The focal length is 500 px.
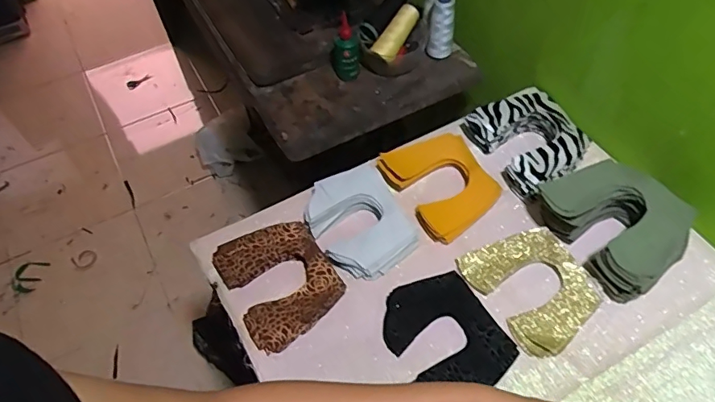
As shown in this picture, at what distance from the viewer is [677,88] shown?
0.64 metres

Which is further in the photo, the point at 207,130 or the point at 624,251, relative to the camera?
the point at 207,130

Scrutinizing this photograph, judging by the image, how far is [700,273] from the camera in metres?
0.66

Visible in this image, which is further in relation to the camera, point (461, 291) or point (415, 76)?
point (415, 76)

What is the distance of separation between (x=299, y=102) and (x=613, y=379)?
63.8cm

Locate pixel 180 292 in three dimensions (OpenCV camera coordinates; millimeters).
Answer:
(-547, 285, 1550)

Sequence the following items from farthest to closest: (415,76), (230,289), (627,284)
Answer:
1. (415,76)
2. (230,289)
3. (627,284)

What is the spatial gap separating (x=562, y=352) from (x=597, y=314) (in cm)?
7.4

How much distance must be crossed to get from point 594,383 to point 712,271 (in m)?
0.24

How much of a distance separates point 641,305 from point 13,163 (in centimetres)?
213.5

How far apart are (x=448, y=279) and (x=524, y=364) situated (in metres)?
0.13

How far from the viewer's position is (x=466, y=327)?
0.61 metres

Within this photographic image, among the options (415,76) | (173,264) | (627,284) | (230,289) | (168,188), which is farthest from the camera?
(168,188)

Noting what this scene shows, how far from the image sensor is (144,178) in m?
1.80

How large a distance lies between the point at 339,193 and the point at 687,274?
0.48 m

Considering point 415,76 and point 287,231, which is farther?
point 415,76

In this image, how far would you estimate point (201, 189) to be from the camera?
1.77 m

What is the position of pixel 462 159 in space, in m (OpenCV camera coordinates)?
(0.158, -0.062, 0.761)

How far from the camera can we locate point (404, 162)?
2.475 ft

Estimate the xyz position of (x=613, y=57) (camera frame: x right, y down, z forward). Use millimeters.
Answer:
(356, -198, 709)

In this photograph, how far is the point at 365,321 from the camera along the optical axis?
2.082 feet

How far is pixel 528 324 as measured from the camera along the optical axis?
2.014ft

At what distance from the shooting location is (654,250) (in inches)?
23.79
